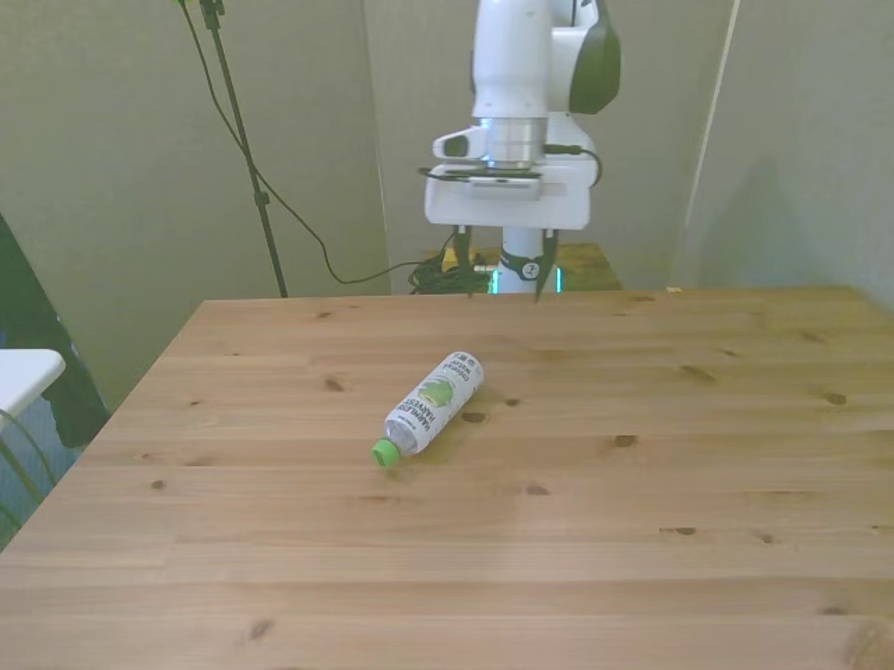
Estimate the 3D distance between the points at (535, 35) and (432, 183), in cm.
19.2
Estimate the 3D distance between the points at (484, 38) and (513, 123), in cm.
9.1
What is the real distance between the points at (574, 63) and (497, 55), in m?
0.117
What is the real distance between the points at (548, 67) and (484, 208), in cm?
16.7
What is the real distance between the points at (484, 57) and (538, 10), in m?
0.070
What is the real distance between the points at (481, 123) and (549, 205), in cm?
12.3
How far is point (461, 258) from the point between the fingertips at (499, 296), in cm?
7.2
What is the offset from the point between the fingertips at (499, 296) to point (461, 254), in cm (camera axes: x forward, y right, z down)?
-2.3, -5.0, -5.2
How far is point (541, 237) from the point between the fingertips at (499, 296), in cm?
9.7
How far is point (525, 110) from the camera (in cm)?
59.4
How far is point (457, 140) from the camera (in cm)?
62.4
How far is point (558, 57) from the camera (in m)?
0.638
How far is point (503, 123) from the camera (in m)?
0.597
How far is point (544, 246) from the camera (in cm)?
67.2
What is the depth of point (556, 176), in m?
0.631
